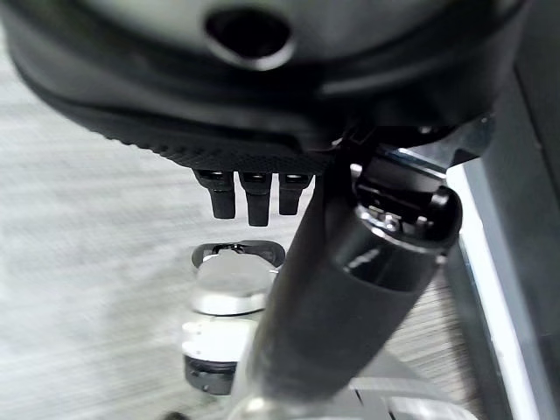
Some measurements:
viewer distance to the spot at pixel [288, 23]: 4 cm
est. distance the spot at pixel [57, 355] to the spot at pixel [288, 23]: 70 cm
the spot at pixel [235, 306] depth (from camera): 26 cm
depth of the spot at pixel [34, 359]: 49 cm
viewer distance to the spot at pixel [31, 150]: 52 cm
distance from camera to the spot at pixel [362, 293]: 7 cm
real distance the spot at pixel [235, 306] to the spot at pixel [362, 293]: 21 cm
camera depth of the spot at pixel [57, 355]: 50 cm
